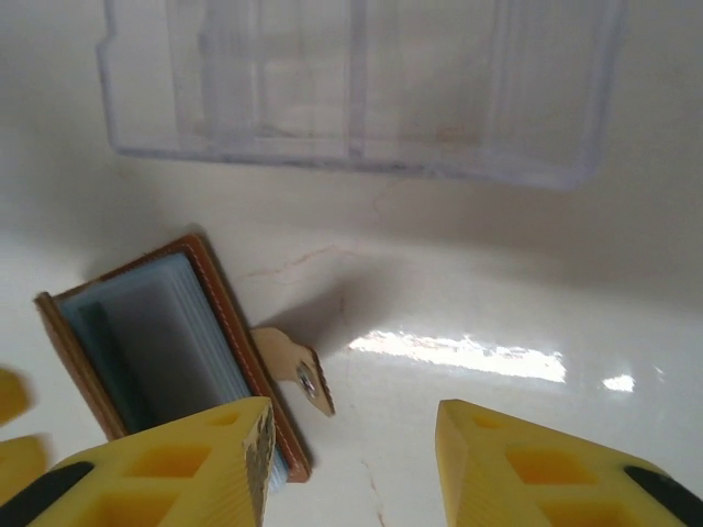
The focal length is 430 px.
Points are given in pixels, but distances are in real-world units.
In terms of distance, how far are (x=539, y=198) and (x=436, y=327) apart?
4.9 centimetres

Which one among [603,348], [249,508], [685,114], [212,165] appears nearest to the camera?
[249,508]

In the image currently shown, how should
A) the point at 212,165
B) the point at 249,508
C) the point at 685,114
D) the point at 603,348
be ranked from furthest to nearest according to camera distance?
the point at 212,165 → the point at 603,348 → the point at 685,114 → the point at 249,508

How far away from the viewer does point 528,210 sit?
116mm

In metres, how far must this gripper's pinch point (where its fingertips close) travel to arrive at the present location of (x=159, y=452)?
0.040

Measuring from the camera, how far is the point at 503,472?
0.062m

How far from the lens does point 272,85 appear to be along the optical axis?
5.14 inches

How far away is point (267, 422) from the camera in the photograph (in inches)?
3.45

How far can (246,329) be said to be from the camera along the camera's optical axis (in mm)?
161

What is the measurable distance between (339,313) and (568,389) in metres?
0.073

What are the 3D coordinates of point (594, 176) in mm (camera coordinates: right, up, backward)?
(62, 22, -108)

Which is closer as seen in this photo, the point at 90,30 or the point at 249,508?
the point at 249,508

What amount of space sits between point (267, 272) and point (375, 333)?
43 millimetres

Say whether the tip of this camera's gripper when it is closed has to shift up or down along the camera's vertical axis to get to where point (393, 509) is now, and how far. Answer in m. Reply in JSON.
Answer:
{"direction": "down", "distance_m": 0.059}

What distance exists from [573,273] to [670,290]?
0.023 metres

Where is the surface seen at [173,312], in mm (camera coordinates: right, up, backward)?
(-63, -17, -153)

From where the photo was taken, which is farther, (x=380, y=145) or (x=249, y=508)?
(x=380, y=145)

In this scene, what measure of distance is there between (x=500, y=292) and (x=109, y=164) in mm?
146

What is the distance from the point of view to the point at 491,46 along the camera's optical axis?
108 millimetres

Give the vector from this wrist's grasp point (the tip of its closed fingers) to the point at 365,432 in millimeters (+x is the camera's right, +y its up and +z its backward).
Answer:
(4, -27, -62)

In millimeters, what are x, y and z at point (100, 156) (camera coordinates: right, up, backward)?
(-94, 40, -162)

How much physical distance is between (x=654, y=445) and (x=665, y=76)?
9.9cm

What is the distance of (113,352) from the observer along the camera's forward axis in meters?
0.164

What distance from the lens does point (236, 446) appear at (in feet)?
0.226

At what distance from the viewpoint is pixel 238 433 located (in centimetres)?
7.3

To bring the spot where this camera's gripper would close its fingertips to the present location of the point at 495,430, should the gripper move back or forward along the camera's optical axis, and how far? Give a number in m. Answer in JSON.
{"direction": "back", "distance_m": 0.020}

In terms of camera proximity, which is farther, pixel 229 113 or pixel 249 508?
pixel 229 113
